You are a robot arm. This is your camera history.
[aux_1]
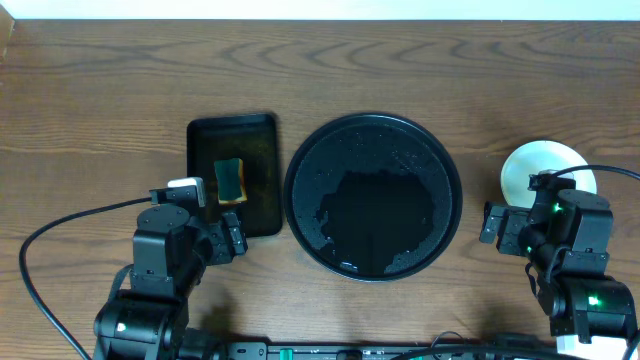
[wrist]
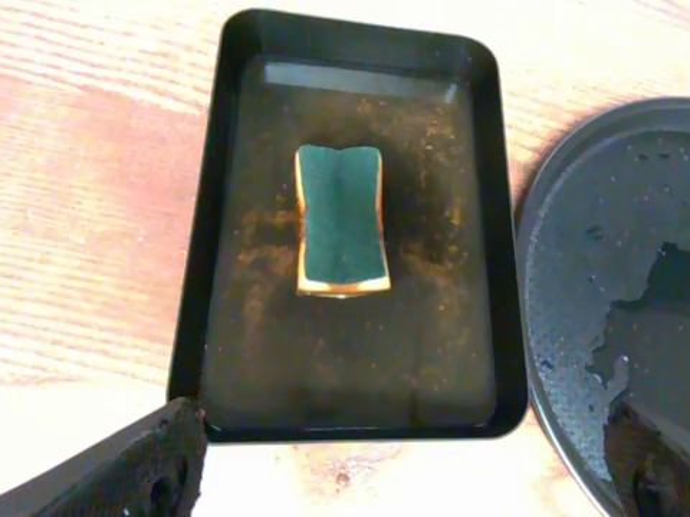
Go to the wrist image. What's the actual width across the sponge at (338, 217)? 48 mm
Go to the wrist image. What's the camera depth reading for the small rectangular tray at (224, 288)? 279 mm
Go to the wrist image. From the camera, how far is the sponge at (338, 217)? 279 mm
